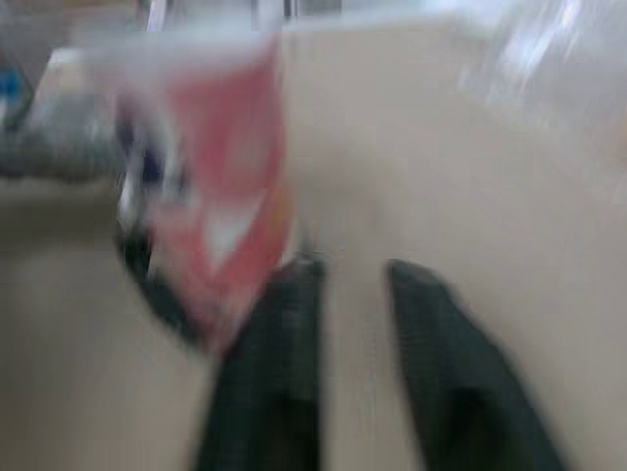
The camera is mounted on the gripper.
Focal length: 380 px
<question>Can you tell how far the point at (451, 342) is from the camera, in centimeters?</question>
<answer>6.6cm.</answer>
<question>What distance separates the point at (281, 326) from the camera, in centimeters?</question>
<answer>6.6cm.</answer>
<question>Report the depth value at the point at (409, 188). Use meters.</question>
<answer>0.303m.</answer>
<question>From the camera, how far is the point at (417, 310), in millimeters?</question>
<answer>76mm.</answer>
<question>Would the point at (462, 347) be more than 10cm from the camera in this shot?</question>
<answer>Nope.</answer>
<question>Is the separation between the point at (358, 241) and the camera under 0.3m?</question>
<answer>Yep.</answer>
